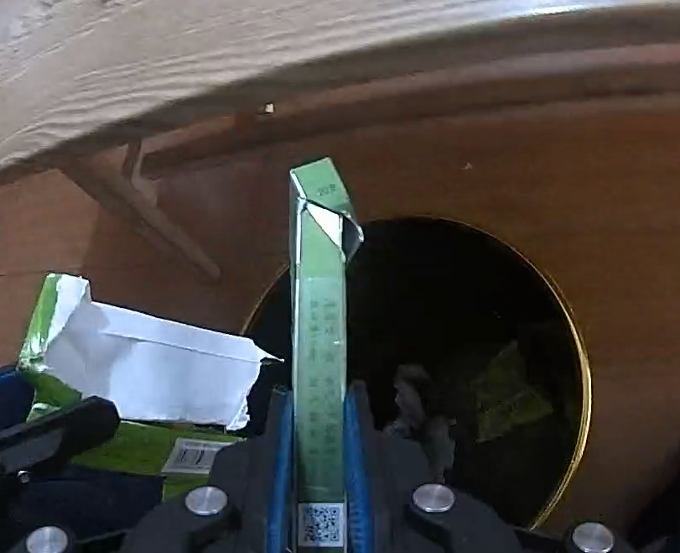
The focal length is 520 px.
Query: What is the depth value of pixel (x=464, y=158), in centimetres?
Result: The camera is 61.3 centimetres from pixel (x=464, y=158).
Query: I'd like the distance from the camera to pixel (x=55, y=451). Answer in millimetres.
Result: 133 millimetres, roughly.
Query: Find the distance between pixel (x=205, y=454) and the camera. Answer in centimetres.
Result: The depth is 17.7 centimetres.
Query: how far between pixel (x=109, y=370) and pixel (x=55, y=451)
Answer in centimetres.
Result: approx 4.1 centimetres
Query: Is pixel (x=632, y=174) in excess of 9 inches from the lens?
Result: Yes.
